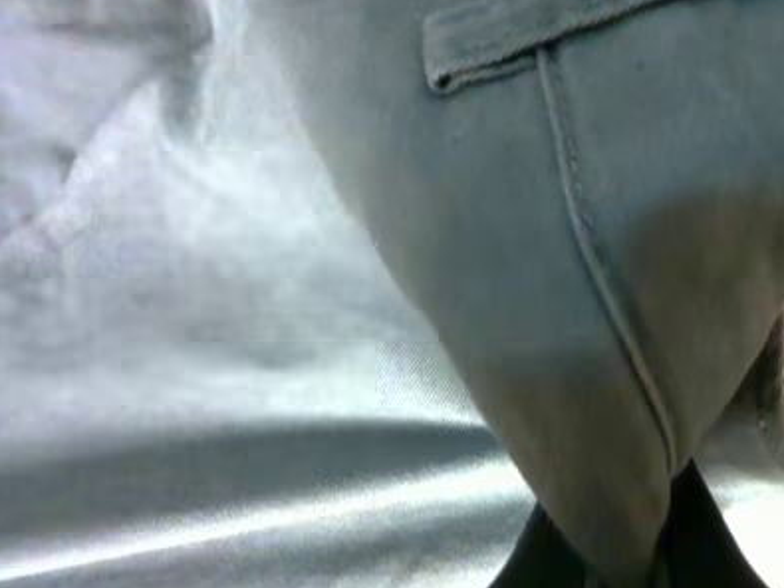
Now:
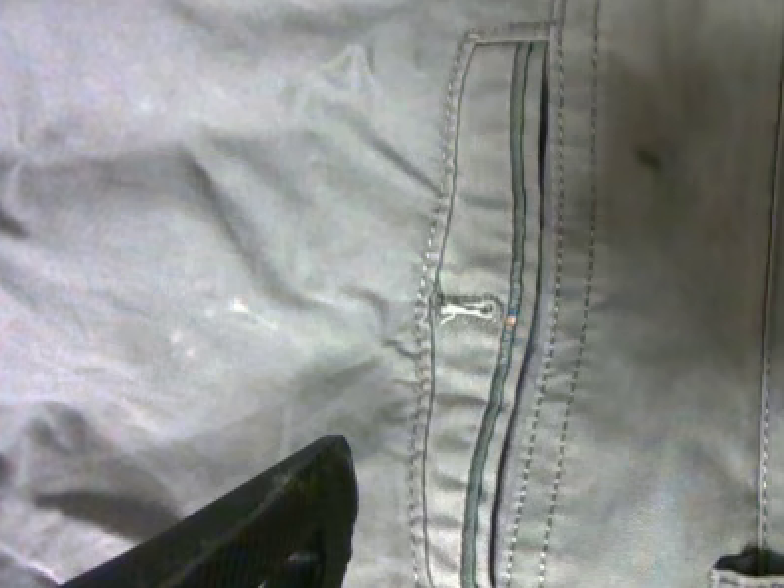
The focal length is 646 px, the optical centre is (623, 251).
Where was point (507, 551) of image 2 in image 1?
out of view
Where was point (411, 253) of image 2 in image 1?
out of view
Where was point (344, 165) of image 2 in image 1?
out of view
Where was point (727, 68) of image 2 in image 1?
out of view
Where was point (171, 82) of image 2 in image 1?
out of view
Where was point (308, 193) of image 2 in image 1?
out of view
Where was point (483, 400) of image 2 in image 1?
out of view
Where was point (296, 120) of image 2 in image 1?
out of view
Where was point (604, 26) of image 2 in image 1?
out of view
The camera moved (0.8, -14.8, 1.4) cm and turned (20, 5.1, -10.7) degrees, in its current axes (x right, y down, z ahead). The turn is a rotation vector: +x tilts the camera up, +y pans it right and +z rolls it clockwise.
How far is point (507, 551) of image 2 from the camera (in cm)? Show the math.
Match in image 1: out of view, so can't triangulate
Depth ≈ 17.0 cm
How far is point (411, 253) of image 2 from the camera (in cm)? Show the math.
Match in image 1: out of view, so can't triangulate
Depth ≈ 18.4 cm
